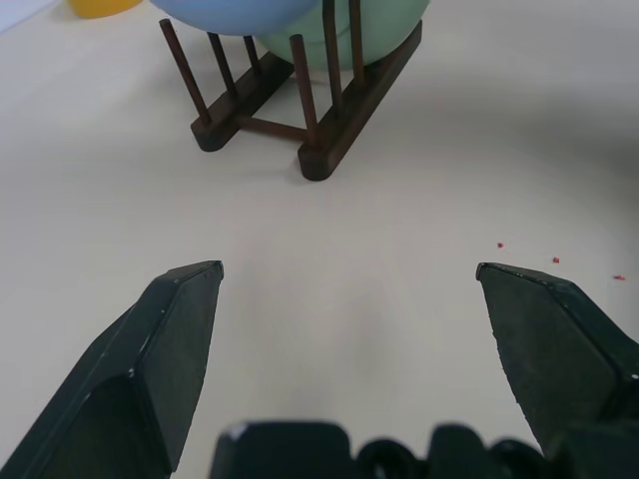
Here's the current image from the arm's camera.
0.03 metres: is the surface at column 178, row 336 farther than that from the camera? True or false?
True
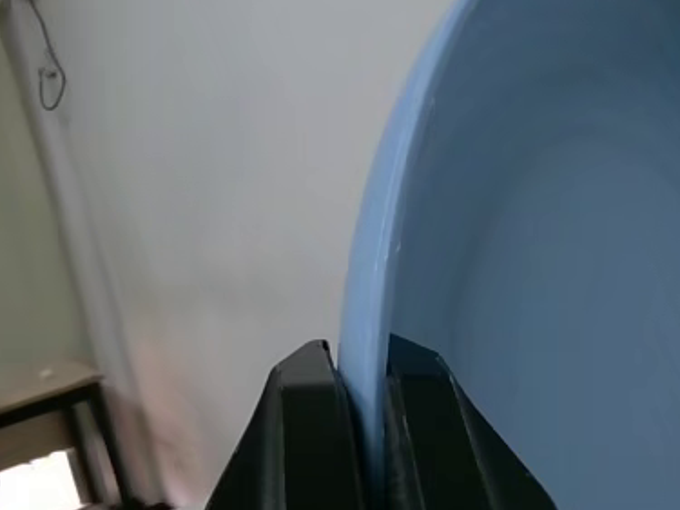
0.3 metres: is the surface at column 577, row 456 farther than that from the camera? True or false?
False
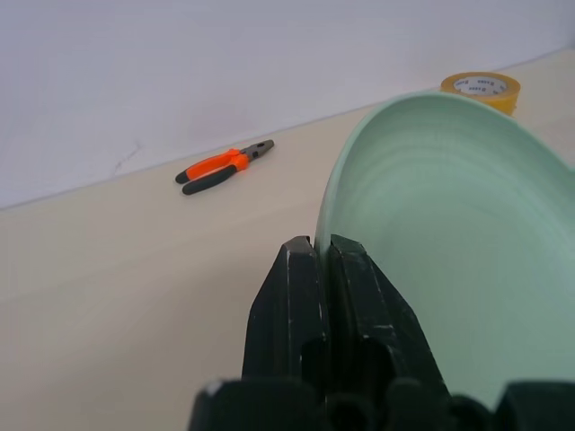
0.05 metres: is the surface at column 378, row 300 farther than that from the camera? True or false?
True
